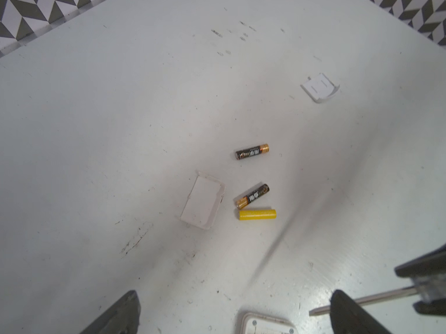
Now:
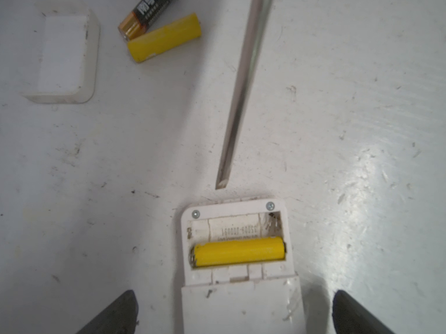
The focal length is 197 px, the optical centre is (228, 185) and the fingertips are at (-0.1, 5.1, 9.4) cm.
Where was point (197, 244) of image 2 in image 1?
out of view
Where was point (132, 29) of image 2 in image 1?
[243, 204]
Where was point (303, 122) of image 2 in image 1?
[312, 284]
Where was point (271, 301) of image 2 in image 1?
out of view
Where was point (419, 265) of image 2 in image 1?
out of view
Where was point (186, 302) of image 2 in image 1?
out of view
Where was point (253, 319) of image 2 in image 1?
out of view
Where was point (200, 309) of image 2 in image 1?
out of view
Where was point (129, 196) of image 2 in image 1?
[215, 293]
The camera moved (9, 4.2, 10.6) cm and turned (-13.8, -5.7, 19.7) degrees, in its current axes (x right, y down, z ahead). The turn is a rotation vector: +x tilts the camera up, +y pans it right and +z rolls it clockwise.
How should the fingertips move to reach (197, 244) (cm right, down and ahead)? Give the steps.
Same point in image 1: out of view, so can't triangulate
Estimated depth ≈ 9.9 cm
Right of the camera ≈ -1.6 cm
Down from the camera ≈ 2.8 cm
Offset = (right, down, depth) − fingertips = (-1.6, 2.8, 9.9) − (-0.1, 5.1, 9.4) = (-1.5, -2.3, 0.5) cm
Is that point where the fingertips would close? no
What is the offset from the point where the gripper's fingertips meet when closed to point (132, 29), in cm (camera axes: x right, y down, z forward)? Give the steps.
Same point in image 1: (243, 204)
Lens distortion: small
With the camera's turn undone = (243, 204) rotated by (13.8, 5.7, -19.7) degrees = (260, 147)
Parallax in x = 260 − 132 = 128 px
Pixels from centre = 260 − 228 = 32 px
Depth = (focal length × move right − pixels from centre × move ahead) / parallax = (197 × 9 − 32 × 10.6) / 128 = (1773 − 339.2) / 128 = 1433.8 / 128 = 11.2 cm
Right of the camera ≈ -5.5 cm
Down from the camera ≈ -8.4 cm
Offset = (right, down, depth) − fingertips = (-5.5, -8.4, 11.2) − (-0.1, 5.1, 9.4) = (-5.4, -13.5, 1.8) cm
Is that point where the fingertips would close? no
